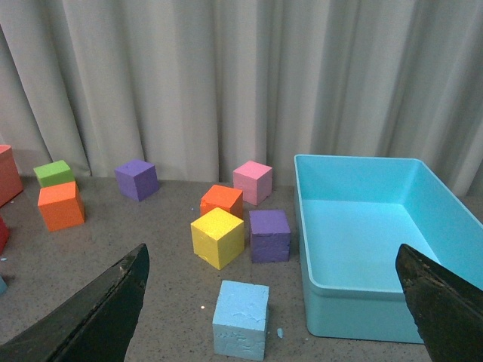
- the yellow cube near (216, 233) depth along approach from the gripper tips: 27 centimetres
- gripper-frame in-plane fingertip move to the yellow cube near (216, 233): left 5 centimetres and down 22 centimetres
